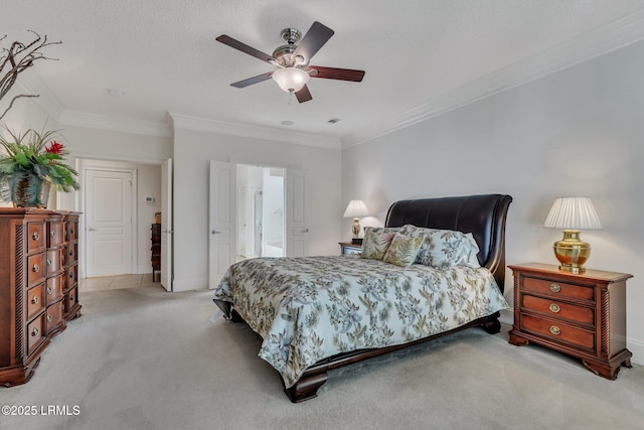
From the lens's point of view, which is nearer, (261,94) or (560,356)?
(560,356)

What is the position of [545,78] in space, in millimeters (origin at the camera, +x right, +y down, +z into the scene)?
(2122, -1297, 2830)

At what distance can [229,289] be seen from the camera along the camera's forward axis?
3084mm

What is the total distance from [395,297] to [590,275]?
1.43 m

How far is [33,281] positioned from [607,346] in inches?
164

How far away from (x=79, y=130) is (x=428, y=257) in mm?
5018

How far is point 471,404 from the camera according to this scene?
177 cm

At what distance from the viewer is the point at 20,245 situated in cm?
203

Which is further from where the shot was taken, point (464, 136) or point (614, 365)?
point (464, 136)

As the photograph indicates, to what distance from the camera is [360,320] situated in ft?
6.68

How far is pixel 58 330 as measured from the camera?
2.77 meters

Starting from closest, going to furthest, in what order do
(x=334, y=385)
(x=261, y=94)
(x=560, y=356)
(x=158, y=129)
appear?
(x=334, y=385), (x=560, y=356), (x=261, y=94), (x=158, y=129)

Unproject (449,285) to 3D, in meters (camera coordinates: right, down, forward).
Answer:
(1.08, 0.60, 2.53)

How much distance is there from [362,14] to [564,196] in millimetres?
2328

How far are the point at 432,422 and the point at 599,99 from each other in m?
2.85

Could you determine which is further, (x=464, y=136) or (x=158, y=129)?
(x=158, y=129)

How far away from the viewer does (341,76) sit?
250 cm

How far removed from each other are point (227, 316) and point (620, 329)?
131 inches

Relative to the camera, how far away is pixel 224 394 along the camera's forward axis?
187 cm

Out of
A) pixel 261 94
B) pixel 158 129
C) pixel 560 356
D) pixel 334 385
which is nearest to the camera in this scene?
pixel 334 385

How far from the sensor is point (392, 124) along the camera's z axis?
14.9 ft

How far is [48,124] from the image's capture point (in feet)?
12.8

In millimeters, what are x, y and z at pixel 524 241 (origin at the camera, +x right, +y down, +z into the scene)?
(2008, 259, 2957)
